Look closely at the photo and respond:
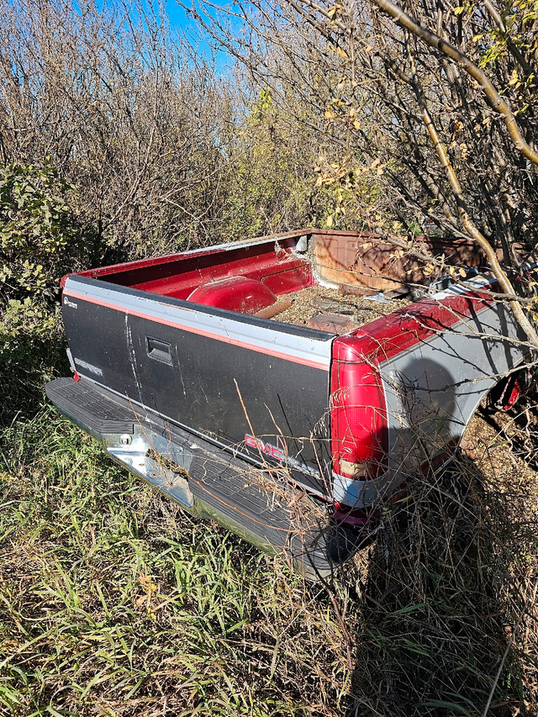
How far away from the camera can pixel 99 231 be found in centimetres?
599

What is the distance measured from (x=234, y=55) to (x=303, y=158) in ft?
11.6

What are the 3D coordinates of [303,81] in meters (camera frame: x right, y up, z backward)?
(0.32, 2.62, -4.79)

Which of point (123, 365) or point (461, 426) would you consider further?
point (123, 365)

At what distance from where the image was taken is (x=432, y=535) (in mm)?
2373

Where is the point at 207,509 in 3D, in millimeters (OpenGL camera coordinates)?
(-308, -755, -2531)

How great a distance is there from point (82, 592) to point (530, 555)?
2.26 meters

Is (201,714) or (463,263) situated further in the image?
(463,263)

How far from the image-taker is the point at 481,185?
3.32 meters

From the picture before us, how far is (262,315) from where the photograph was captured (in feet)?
14.3

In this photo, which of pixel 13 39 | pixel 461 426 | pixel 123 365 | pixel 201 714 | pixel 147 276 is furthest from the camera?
pixel 13 39

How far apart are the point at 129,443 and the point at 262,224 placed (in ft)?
19.2

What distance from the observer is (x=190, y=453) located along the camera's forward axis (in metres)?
2.87

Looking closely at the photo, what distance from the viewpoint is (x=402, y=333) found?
225 centimetres

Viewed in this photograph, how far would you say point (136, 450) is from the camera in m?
3.11

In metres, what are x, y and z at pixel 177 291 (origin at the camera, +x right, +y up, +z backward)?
(-0.74, 0.54, -4.09)

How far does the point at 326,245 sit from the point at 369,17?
2.09 metres

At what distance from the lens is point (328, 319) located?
436 centimetres

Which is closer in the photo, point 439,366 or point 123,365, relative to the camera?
point 439,366

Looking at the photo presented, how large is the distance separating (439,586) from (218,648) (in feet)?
3.42

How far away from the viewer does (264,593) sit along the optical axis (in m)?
2.54

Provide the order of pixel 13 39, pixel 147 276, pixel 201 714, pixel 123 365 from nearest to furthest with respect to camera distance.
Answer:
1. pixel 201 714
2. pixel 123 365
3. pixel 147 276
4. pixel 13 39

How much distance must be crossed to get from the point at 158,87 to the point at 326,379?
636 cm
